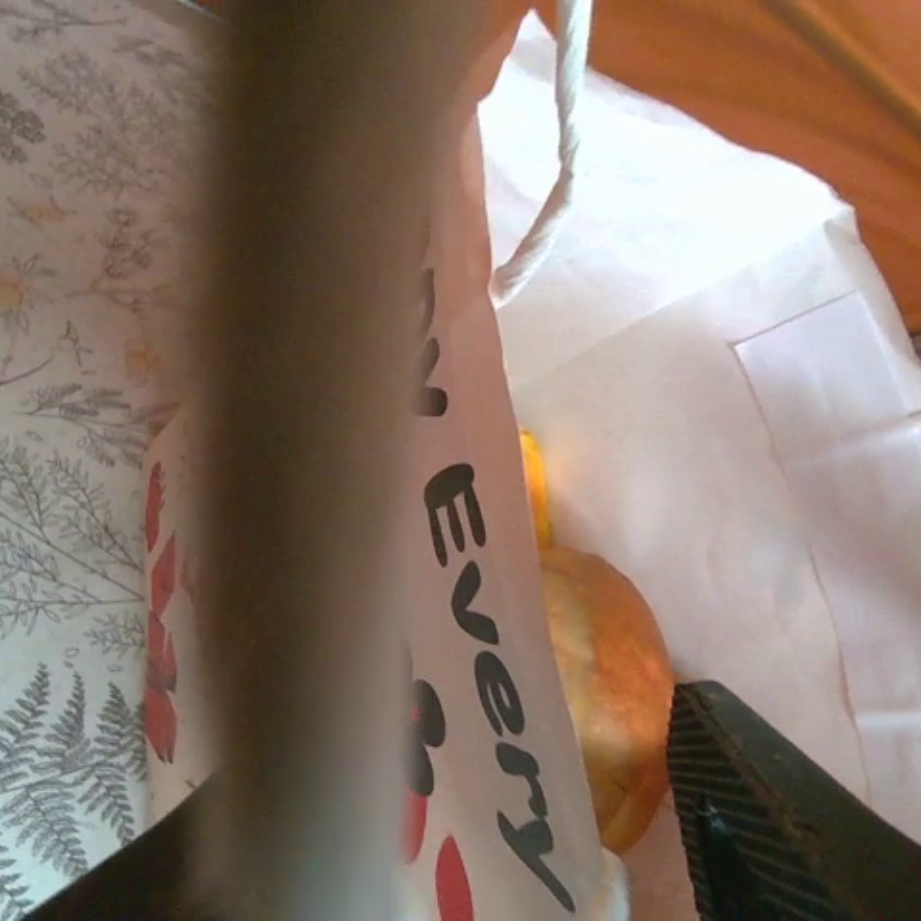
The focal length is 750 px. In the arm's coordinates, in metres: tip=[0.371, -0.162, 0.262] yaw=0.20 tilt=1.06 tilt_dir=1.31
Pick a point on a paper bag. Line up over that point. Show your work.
Paper bag: pixel (465, 576)
Spot straight below the gripper: (516, 716)
Gap right in the picture ~ -0.002 m
Gap up in the picture ~ 0.019 m
Picture right, in the arm's axes = (cos(yaw), sin(yaw)) = (cos(0.20), sin(0.20)) = (0.980, 0.199)
Picture up, in the arm's axes = (-sin(yaw), cos(yaw)) = (-0.199, 0.980)
Move = gap right * picture right + gap up * picture up = -0.002 * (0.980, 0.199) + 0.019 * (-0.199, 0.980) = (-0.006, 0.018) m
Target = tip + move = (0.371, -0.162) + (-0.006, 0.018) = (0.365, -0.144) m
Length of the move = sqrt((-0.006)**2 + 0.018**2) = 0.019 m
Already lined up (within 0.02 m)? 0.019 < 0.02, so yes
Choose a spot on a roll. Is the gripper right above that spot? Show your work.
Roll: pixel (609, 684)
Spot straight below the gripper: (516, 716)
Gap right in the picture ~ 0.084 m
Gap up in the picture ~ 0.019 m
Picture right, in the arm's axes = (cos(yaw), sin(yaw)) = (cos(0.20), sin(0.20)) = (0.980, 0.199)
Picture up, in the arm's axes = (-sin(yaw), cos(yaw)) = (-0.199, 0.980)
Move = gap right * picture right + gap up * picture up = 0.084 * (0.980, 0.199) + 0.019 * (-0.199, 0.980) = (0.079, 0.035) m
Target = tip + move = (0.371, -0.162) + (0.079, 0.035) = (0.450, -0.127) m
Length of the move = sqrt(0.079**2 + 0.035**2) = 0.086 m
Lined up (within 0.02 m)? 0.086 >= 0.02, so no
